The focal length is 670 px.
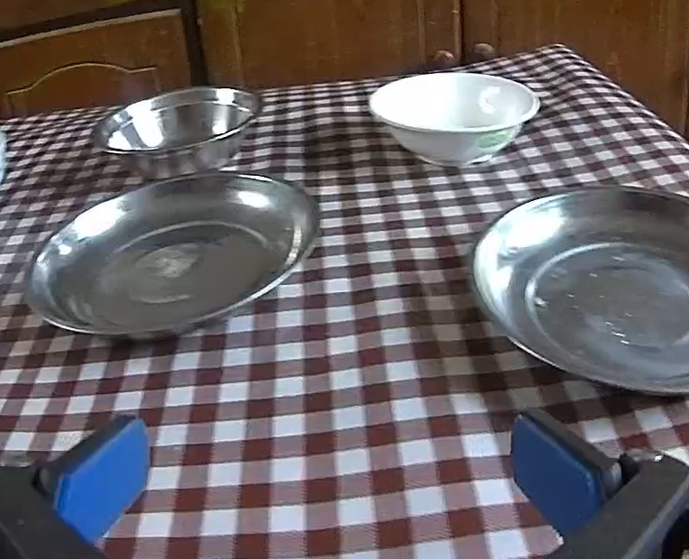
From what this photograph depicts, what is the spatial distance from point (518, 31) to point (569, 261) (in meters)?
0.59

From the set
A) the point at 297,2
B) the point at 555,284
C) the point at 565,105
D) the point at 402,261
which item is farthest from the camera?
the point at 297,2

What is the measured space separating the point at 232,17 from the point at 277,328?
25.56 inches

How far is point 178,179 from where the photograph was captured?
0.53m

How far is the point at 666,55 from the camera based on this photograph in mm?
903

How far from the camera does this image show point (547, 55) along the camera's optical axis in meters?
0.81

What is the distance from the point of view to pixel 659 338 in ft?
1.17

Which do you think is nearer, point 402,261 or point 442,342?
point 442,342

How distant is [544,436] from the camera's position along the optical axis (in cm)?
11.8

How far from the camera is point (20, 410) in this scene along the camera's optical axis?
0.36m

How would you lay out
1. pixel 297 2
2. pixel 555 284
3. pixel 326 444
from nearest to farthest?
pixel 326 444 → pixel 555 284 → pixel 297 2

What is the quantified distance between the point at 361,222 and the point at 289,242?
0.07 m

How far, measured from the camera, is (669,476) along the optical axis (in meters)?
0.08

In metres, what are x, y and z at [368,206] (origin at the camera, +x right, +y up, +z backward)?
(0.019, 0.058, -0.528)

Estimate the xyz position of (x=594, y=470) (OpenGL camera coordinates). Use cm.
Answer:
(3.9, -2.9, -9.6)

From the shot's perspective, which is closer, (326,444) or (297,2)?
(326,444)

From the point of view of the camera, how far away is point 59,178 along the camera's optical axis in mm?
632

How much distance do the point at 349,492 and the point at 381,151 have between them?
390 mm

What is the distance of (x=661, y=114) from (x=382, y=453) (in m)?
0.88

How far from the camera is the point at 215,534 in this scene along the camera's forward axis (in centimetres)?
27.9

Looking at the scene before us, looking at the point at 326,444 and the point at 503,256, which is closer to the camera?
the point at 326,444

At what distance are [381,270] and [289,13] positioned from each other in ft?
1.93

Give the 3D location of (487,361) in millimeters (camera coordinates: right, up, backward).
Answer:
(78, -45, -360)
